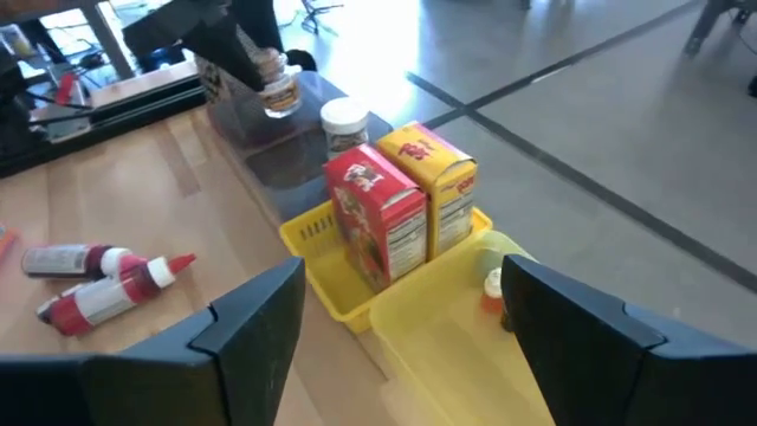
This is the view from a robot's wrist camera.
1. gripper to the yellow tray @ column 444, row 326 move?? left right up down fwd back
right by 2in, down by 6in, forward by 7in
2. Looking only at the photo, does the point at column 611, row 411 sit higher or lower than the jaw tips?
lower
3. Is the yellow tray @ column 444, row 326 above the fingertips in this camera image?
no
